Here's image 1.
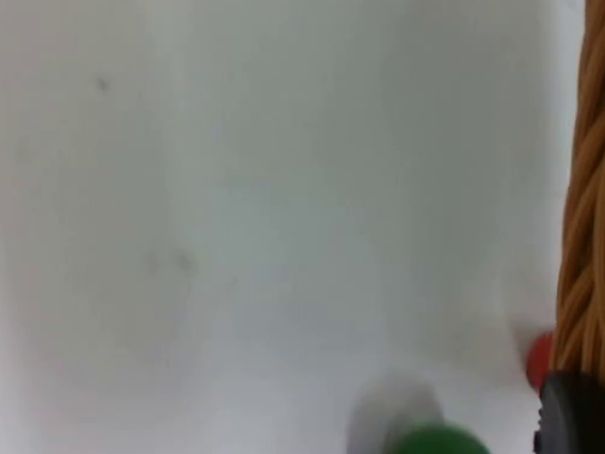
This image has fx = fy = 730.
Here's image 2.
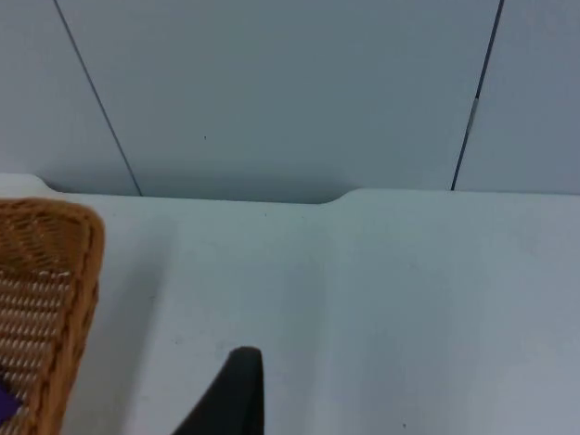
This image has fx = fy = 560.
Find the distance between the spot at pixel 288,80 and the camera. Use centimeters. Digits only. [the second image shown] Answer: 57.8
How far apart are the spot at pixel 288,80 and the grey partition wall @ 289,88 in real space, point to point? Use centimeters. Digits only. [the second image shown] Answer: 1.1
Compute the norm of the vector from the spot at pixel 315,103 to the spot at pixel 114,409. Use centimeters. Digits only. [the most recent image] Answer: 36.9
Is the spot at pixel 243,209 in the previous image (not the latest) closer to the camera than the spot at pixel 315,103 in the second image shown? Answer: Yes.
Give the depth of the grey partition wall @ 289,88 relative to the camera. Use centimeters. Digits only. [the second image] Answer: 58.7
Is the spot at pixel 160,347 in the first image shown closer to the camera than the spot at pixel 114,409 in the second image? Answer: Yes.
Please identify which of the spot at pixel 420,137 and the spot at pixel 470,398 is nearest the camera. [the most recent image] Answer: spot at pixel 470,398
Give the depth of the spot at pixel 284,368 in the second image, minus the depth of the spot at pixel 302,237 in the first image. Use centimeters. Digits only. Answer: 30.5
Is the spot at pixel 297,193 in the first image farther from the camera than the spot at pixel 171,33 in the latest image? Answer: No.
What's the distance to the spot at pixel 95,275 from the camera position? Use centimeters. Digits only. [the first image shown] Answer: 22.8
